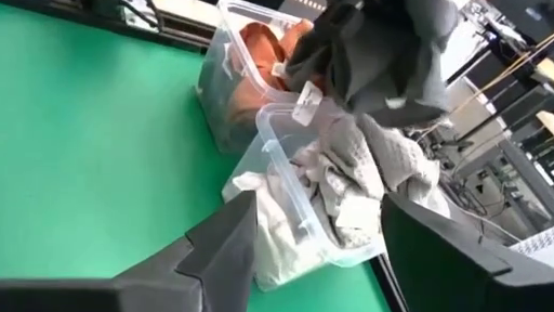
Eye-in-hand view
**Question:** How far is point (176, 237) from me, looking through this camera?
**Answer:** Roughly 35.3 cm

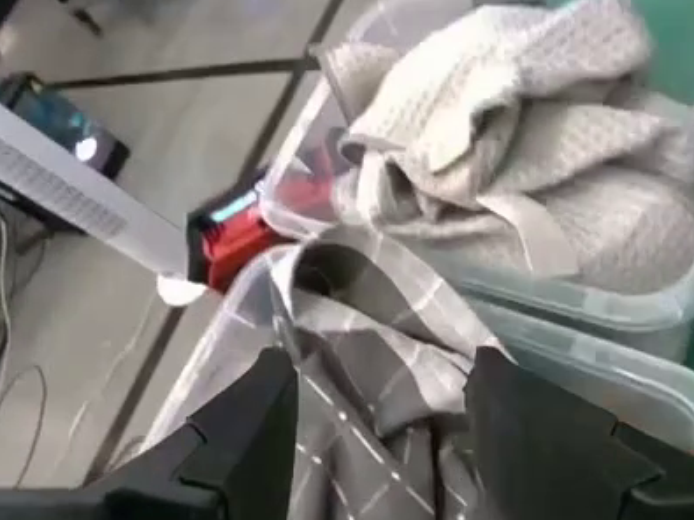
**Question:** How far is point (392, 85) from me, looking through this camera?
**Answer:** Roughly 33.2 cm

